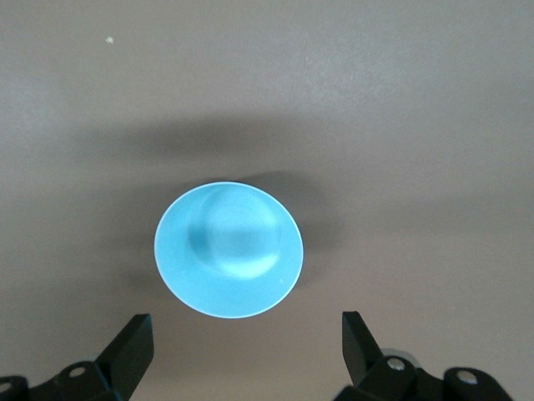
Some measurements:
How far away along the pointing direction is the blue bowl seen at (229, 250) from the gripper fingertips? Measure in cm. roughly 14.9 cm
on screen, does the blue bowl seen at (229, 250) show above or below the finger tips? above
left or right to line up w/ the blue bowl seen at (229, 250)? left
